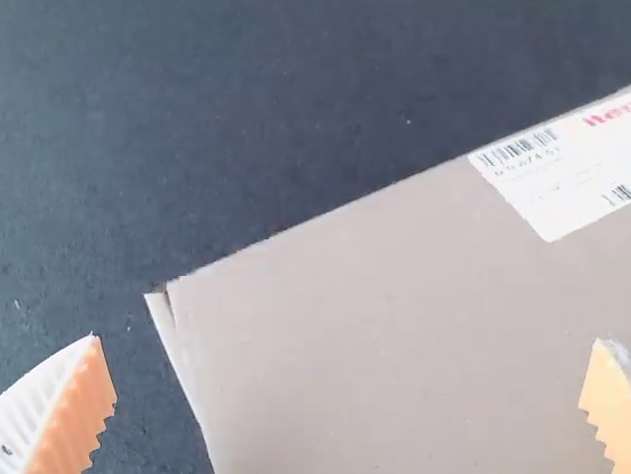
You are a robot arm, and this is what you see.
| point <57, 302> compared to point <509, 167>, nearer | Point <509, 167>. |
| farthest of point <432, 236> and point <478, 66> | Point <478, 66>. |
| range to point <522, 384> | 0.146 m. |
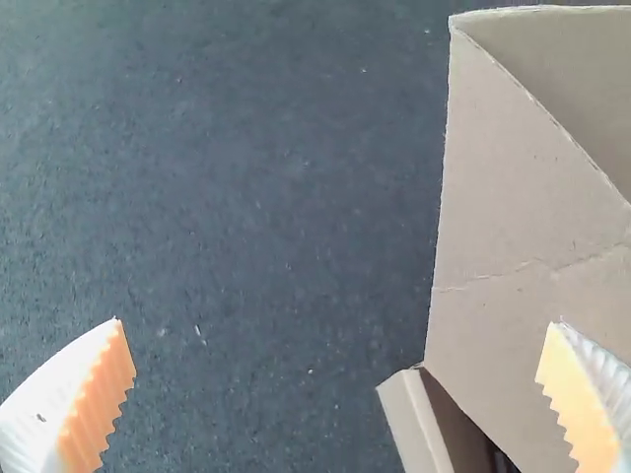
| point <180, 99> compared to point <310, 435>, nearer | Point <310, 435>. |
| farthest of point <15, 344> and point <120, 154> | Point <120, 154>. |
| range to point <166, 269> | 0.281 m. |
